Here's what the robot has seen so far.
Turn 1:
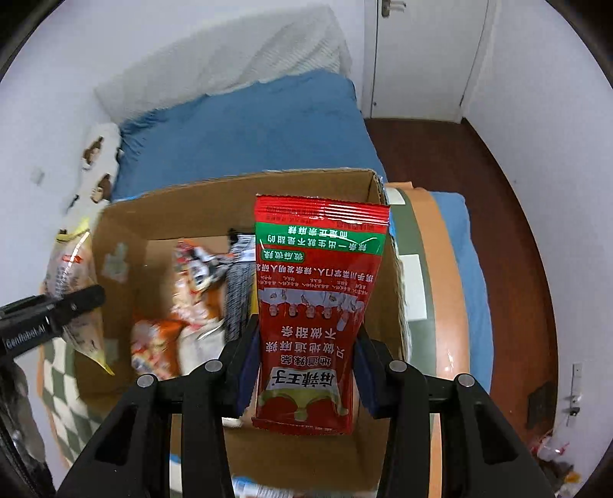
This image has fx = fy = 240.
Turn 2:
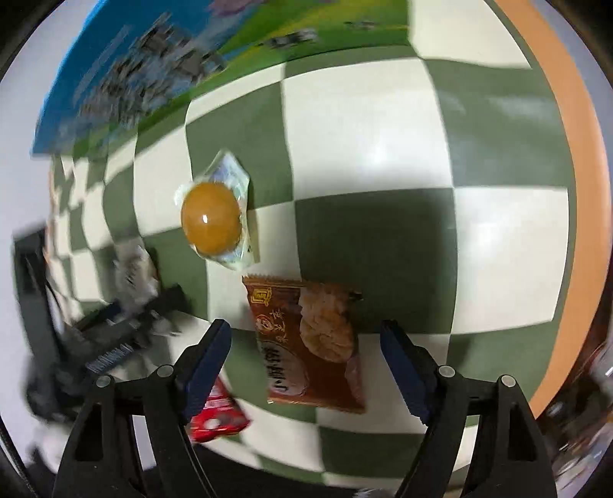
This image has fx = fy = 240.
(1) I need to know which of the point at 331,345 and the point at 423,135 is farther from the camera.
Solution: The point at 331,345
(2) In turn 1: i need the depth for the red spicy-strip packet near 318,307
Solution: 3.5in
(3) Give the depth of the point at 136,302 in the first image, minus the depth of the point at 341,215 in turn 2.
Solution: 6.6in
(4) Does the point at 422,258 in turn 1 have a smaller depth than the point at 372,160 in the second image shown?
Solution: No
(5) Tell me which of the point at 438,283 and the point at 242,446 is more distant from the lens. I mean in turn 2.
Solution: The point at 242,446
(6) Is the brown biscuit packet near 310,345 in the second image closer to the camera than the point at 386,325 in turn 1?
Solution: Yes
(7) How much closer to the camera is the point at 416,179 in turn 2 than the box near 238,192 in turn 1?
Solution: 4.3in
